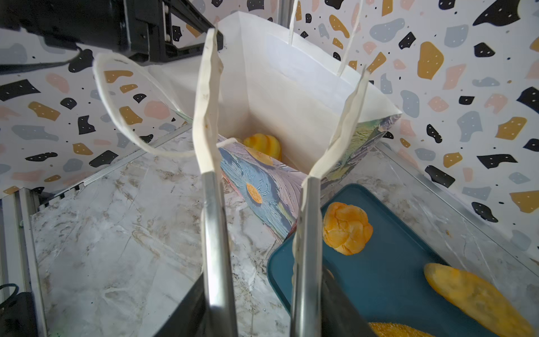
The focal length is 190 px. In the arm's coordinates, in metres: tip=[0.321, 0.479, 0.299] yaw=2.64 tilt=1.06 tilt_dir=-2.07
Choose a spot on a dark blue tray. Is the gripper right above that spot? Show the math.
Dark blue tray: at (394, 277)
Where the gripper would land: (262, 294)
Offset right in the image ≈ 0.231 m
Offset up in the image ≈ 0.021 m
Image right, in the arm's axes = (cos(yaw), sin(yaw)) = (cos(2.64), sin(2.64)) = (-0.877, 0.481)
Image up, in the arm's axes = (-sin(yaw), cos(yaw)) = (-0.481, -0.877)
Move = offset right · image right + offset up · image up = 0.231 · (-0.877, 0.481) + 0.021 · (-0.481, -0.877) = (-0.213, 0.093) m
New position = tip + move = (0.321, 0.479) + (-0.213, 0.093) = (0.108, 0.572) m
Length of the move = √((-0.213)² + 0.093²) = 0.232 m
Lined up (within 0.02 m)? 0.232 ≥ 0.02, so no
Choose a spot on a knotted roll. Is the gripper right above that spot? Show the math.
Knotted roll: at (347, 227)
Where the gripper would land: (262, 294)
Offset right in the image ≈ 0.147 m
Offset up in the image ≈ 0.089 m
Image right, in the arm's axes = (cos(yaw), sin(yaw)) = (cos(2.64), sin(2.64)) = (-0.877, 0.481)
Image up, in the arm's axes = (-sin(yaw), cos(yaw)) = (-0.481, -0.877)
Move = offset right · image right + offset up · image up = 0.147 · (-0.877, 0.481) + 0.089 · (-0.481, -0.877) = (-0.172, -0.007) m
New position = tip + move = (0.321, 0.479) + (-0.172, -0.007) = (0.149, 0.472) m
Length of the move = √((-0.172)² + (-0.007)²) = 0.172 m
Lined up (within 0.02 m)? 0.172 ≥ 0.02, so no
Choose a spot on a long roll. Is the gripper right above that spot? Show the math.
Long roll: at (478, 298)
Where the gripper would land: (262, 294)
Offset right in the image ≈ 0.331 m
Offset up in the image ≈ -0.008 m
Image right, in the arm's axes = (cos(yaw), sin(yaw)) = (cos(2.64), sin(2.64)) = (-0.877, 0.481)
Image up, in the arm's axes = (-sin(yaw), cos(yaw)) = (-0.481, -0.877)
Move = offset right · image right + offset up · image up = 0.331 · (-0.877, 0.481) + (-0.008) · (-0.481, -0.877) = (-0.286, 0.166) m
New position = tip + move = (0.321, 0.479) + (-0.286, 0.166) = (0.035, 0.645) m
Length of the move = √((-0.286)² + 0.166²) = 0.331 m
Lined up (within 0.02 m)? 0.331 ≥ 0.02, so no
